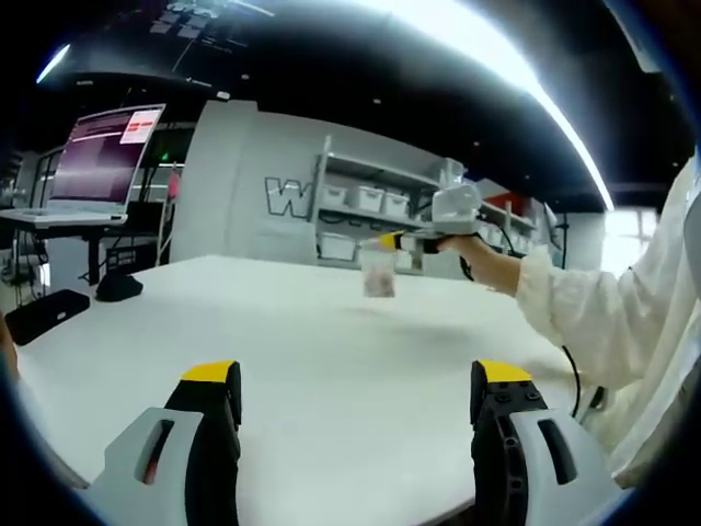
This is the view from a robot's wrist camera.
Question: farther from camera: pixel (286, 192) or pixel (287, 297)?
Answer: Pixel (286, 192), it's more distant.

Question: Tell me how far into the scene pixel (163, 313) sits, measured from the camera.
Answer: Somewhere near 0.24 meters.

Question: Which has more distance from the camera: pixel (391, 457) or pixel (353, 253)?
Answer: Pixel (353, 253), I'd say.

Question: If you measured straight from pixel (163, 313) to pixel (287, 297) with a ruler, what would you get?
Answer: They're about 0.27 meters apart.

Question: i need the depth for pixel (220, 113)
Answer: Depth: 2.26 meters.

